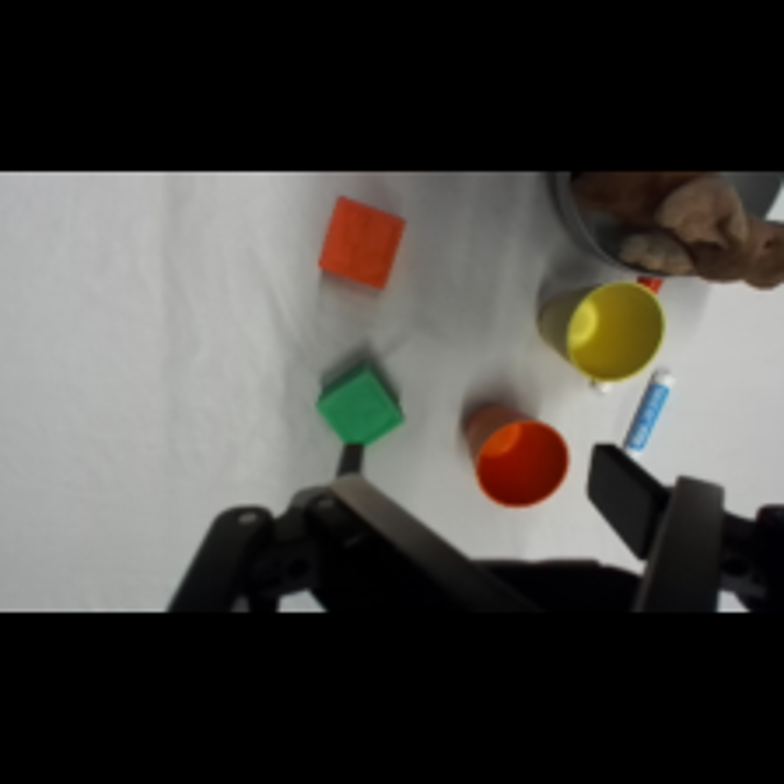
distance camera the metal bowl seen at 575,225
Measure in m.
about 0.35 metres

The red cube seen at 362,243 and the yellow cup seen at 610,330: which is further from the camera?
the yellow cup

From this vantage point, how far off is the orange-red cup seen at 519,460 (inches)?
about 16 inches

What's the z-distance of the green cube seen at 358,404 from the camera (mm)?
about 365 millimetres

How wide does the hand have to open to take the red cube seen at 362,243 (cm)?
about 5 centimetres

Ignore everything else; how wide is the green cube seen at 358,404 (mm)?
about 64 millimetres

